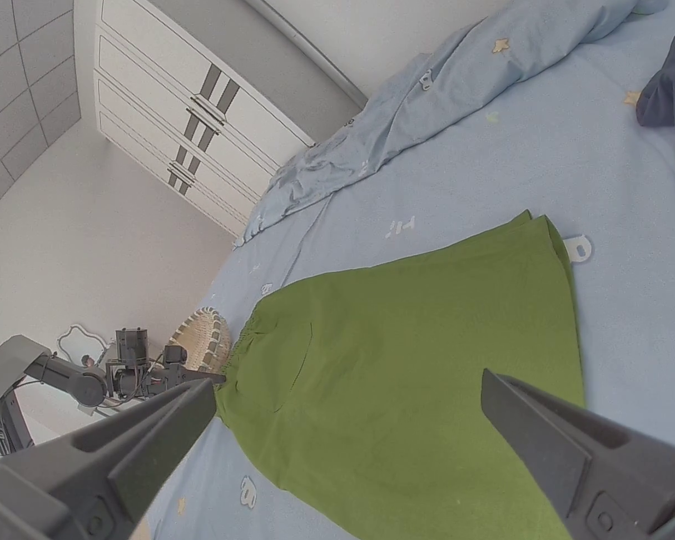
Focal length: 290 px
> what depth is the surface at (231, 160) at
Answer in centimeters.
Around 170.7 centimeters.
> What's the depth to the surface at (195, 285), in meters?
3.467 meters, roughly.
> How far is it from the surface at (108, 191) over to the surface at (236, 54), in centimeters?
~301.2 centimeters
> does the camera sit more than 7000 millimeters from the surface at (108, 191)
no
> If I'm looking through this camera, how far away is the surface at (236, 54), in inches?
44.2 inches.
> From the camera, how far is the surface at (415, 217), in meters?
I'd say 0.393 meters.
